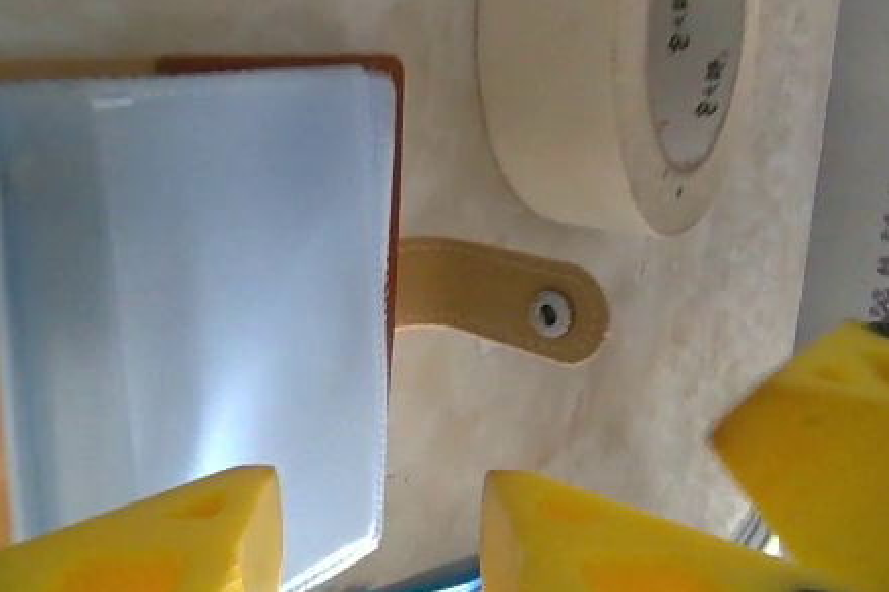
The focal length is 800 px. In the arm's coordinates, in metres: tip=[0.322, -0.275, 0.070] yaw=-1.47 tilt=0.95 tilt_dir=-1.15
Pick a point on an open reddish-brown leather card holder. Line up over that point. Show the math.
Open reddish-brown leather card holder: pixel (186, 271)
Spot straight below the gripper: (138, 406)
Gap right in the picture ~ 0.010 m
Gap up in the picture ~ 0.019 m
Picture right, in the arm's axes = (cos(yaw), sin(yaw)) = (cos(-1.47), sin(-1.47)) = (0.101, -0.995)
Picture up, in the arm's axes = (-sin(yaw), cos(yaw)) = (0.995, 0.101)
Move = gap right * picture right + gap up * picture up = 0.010 * (0.101, -0.995) + 0.019 * (0.995, 0.101) = (0.020, -0.008) m
Target = tip + move = (0.322, -0.275) + (0.020, -0.008) = (0.342, -0.283) m
Length of the move = sqrt(0.020**2 + (-0.008)**2) = 0.022 m
Lined up before the move (within 0.02 m)? 0.022 >= 0.02, so no
